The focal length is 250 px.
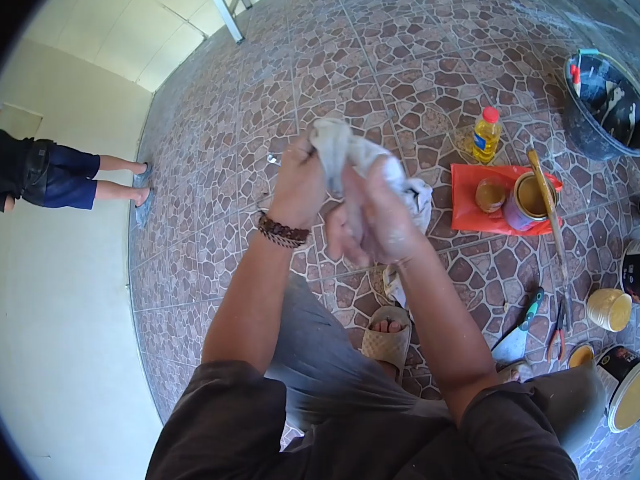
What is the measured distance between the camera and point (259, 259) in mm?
256

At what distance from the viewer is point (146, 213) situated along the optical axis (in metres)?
1.34

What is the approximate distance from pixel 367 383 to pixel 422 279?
0.636ft

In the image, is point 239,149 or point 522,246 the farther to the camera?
point 239,149

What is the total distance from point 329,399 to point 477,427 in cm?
21.1

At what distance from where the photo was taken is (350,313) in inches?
24.91

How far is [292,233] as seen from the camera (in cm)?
25.7

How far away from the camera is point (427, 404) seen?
32.8cm

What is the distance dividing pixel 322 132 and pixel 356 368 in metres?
0.31

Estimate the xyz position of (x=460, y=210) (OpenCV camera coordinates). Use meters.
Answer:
(0.318, -0.069, 0.511)

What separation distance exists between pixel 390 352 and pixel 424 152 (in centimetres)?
49.5

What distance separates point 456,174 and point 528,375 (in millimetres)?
530

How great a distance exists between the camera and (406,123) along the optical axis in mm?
607

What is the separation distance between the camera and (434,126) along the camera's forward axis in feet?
1.86

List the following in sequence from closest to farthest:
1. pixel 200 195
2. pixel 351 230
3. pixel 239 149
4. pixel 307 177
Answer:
1. pixel 307 177
2. pixel 351 230
3. pixel 239 149
4. pixel 200 195

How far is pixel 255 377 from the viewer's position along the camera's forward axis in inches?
10.18

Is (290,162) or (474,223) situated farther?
(474,223)

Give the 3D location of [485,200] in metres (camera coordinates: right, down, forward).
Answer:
(0.362, -0.091, 0.468)

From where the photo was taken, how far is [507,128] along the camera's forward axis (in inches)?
18.30

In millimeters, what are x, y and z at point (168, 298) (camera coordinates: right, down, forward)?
(-782, 291, 1104)

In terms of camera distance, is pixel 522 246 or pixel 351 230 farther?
pixel 522 246

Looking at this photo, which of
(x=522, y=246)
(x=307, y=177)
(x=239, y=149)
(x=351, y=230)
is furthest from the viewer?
(x=239, y=149)

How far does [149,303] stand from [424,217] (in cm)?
153.7
